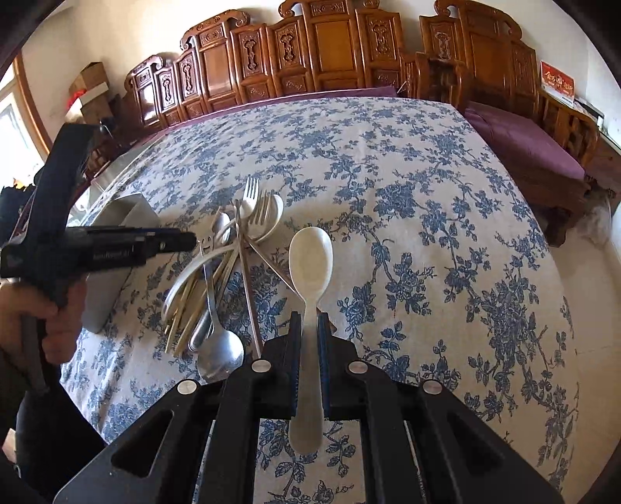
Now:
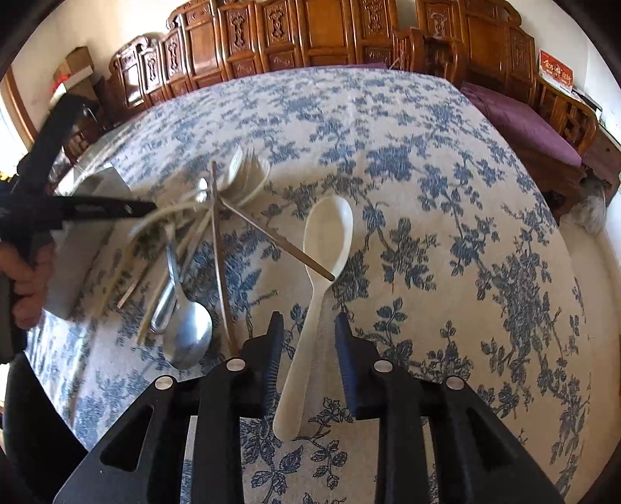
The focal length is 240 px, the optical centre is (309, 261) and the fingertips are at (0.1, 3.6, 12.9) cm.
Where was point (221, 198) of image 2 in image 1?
[246, 235]
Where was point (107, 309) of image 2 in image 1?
[143, 327]
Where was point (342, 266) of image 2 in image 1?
[352, 295]
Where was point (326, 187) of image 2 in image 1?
[341, 225]
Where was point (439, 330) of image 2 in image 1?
[432, 348]
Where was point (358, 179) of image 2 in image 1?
[368, 217]
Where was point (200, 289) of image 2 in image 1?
[233, 313]
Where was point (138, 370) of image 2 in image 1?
[175, 381]
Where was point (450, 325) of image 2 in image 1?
[441, 343]
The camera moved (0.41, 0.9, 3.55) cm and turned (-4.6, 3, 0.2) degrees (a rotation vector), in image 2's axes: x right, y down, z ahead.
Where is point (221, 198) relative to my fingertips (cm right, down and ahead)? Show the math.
In image 1: (246, 235)
Lens distortion: too large to triangulate
Depth by eye ~ 20.0 cm
Right of the camera ~ -7.8 cm
Down from the camera ~ -5.7 cm
From the fingertips = (right, down, depth) - fingertips = (-7.8, -5.7, 20.0) - (0.1, 3.6, 12.9) = (-7.9, -9.3, 7.1) cm
Between the fingers? no
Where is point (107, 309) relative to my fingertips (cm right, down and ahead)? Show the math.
In image 1: (143, 327)
Lens distortion: too large to triangulate
Depth by eye ~ 16.4 cm
Right of the camera ~ -19.2 cm
Down from the camera ~ 4.6 cm
From the fingertips = (right, down, depth) - fingertips = (-19.2, 4.6, 16.4) - (0.1, 3.6, 12.9) = (-19.3, 1.0, 3.5) cm
Between the fingers? no
